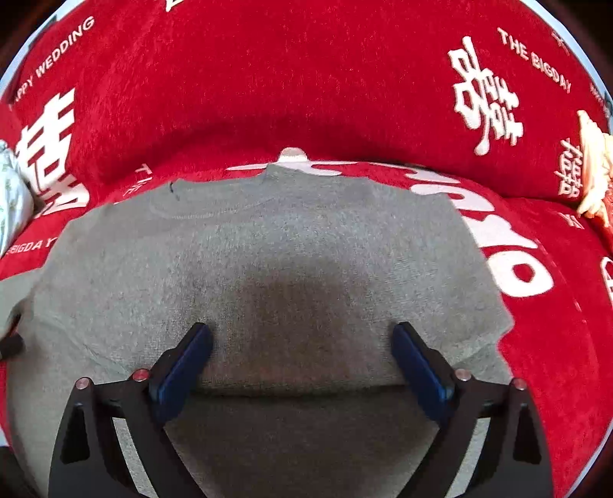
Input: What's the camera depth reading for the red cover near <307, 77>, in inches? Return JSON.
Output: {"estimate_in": 8.4}
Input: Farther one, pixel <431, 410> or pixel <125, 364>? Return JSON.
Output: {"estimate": "pixel <125, 364>"}
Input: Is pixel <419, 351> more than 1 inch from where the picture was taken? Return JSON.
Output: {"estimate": true}
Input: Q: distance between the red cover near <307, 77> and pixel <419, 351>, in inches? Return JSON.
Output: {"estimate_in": 11.3}
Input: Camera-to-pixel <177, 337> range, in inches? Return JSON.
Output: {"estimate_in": 4.5}
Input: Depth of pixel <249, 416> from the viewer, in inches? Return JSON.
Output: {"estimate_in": 3.5}
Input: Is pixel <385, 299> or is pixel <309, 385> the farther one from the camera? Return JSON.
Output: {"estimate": "pixel <385, 299>"}
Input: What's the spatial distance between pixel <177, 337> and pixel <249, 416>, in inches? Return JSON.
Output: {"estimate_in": 2.4}
